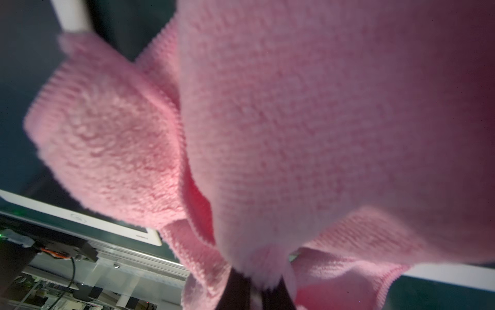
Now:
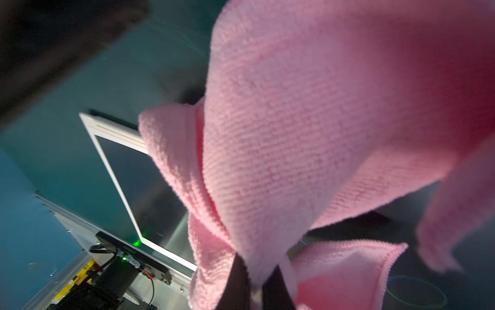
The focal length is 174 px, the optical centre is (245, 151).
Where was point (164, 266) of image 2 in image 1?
[77, 238]
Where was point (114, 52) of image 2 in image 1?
out of view
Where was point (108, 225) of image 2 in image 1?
out of view
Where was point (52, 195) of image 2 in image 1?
out of view
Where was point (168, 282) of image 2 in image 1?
[91, 258]
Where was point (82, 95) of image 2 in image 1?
out of view
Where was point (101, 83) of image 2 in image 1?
out of view
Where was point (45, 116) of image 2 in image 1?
out of view
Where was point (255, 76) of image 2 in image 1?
moved
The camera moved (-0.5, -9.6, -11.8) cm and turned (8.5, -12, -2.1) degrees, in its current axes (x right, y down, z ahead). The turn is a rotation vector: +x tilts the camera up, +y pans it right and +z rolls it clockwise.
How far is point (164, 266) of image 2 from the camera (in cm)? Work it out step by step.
Same point in image 1: (77, 238)
Lens distortion: small, but non-square pixels can throw off triangulation
Depth by eye ≈ 37.2 cm
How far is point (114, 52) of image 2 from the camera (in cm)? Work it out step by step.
Same point in image 1: out of view, so can't triangulate
Depth by eye ≈ 12.7 cm
